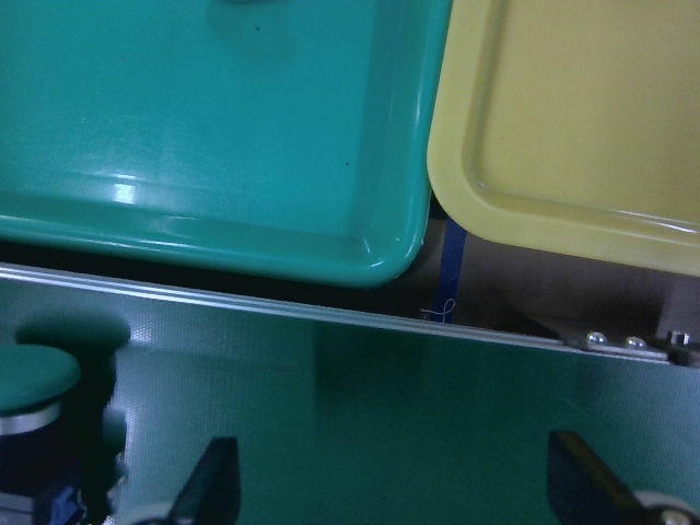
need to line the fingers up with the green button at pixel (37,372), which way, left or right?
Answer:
Left
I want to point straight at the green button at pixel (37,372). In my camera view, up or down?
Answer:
Up
